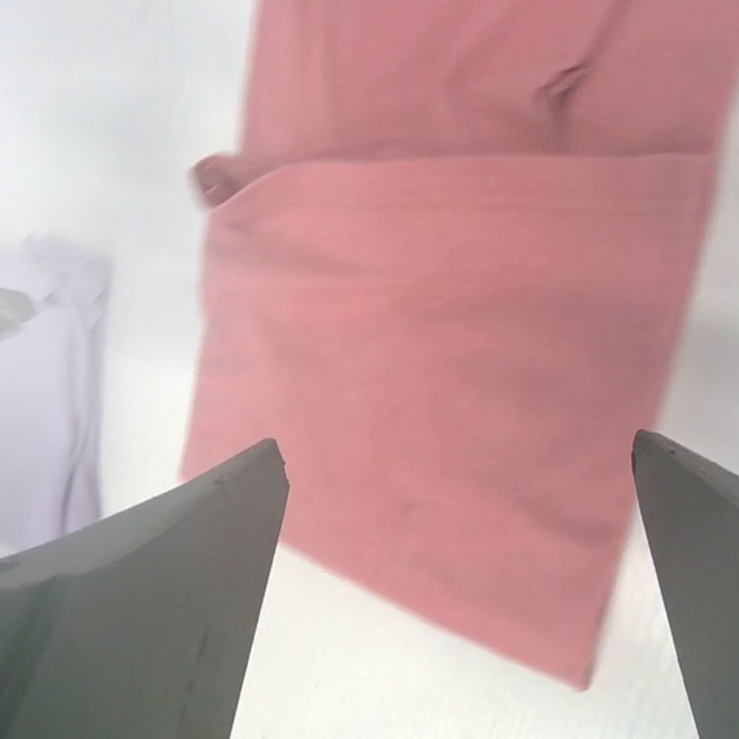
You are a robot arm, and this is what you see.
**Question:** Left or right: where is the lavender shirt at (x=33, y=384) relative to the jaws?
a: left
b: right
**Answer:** a

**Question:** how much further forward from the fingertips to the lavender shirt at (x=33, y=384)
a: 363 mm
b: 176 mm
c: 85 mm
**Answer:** b

